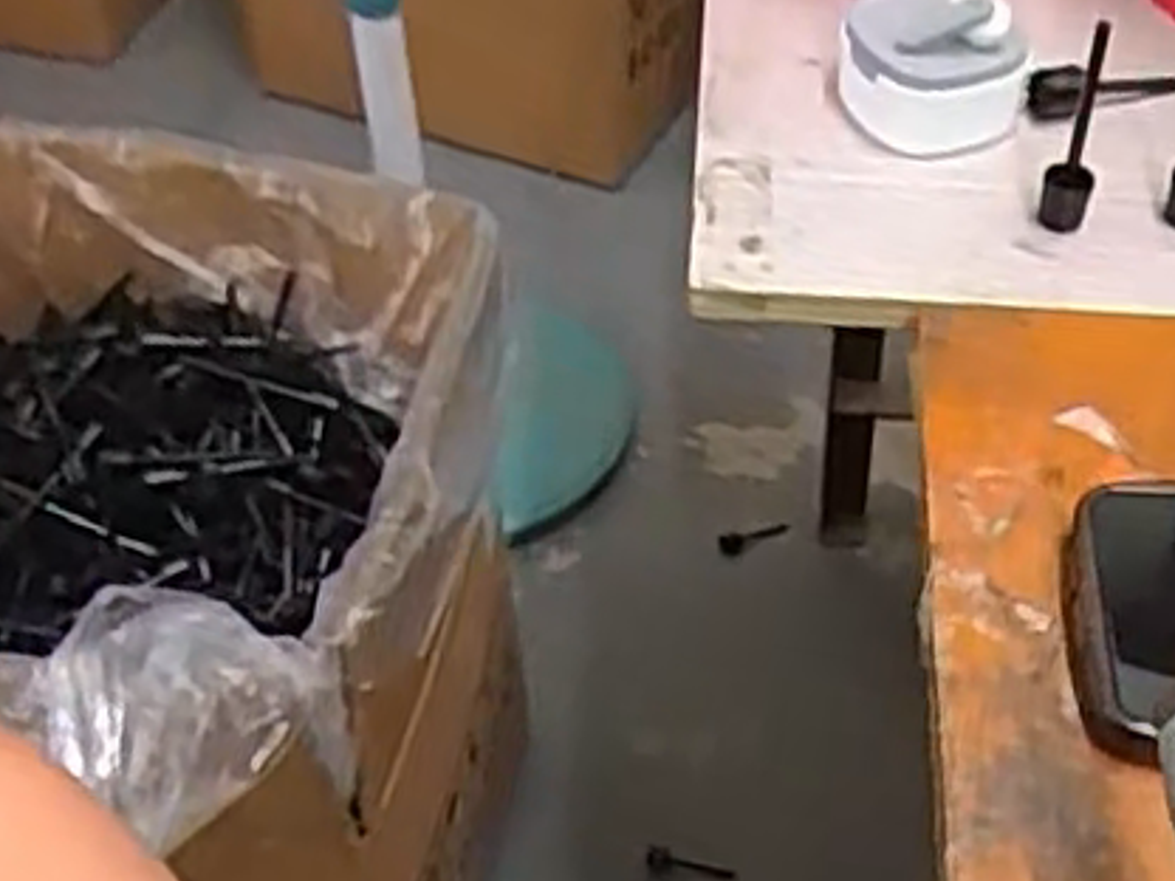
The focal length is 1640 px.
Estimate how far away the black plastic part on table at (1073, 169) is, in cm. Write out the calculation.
Endpoints: (1108, 21), (1054, 236)
Actual span ≈ 6.3 cm
Span in the image = √((1108 − 1054)² + (236 − 21)²) = 222 px
Distance = focal length × actual span ÷ span in the image = 1640 × 6.3 ÷ 222 = 46.5 cm
